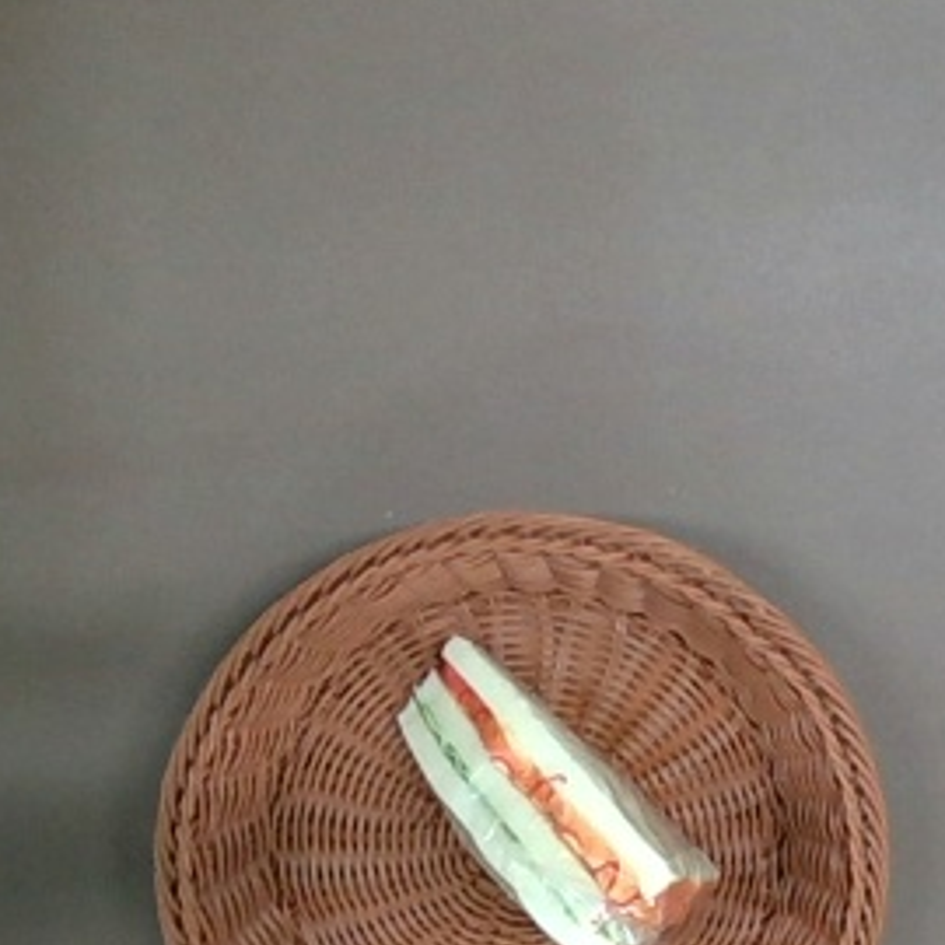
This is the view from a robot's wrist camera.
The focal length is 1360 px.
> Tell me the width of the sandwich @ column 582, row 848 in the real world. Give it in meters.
Approx. 0.058 m.
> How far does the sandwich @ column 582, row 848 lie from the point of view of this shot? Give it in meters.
Approx. 0.491 m.
